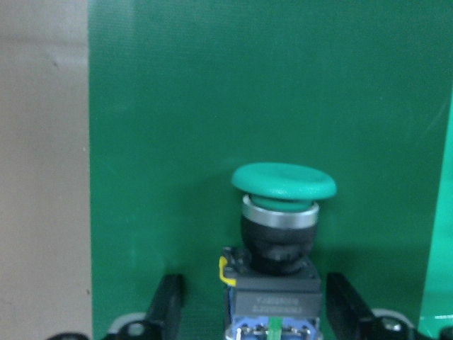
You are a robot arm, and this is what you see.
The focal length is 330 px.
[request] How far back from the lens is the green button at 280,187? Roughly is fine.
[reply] About 12 centimeters
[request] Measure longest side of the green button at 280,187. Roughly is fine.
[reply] About 4 centimeters
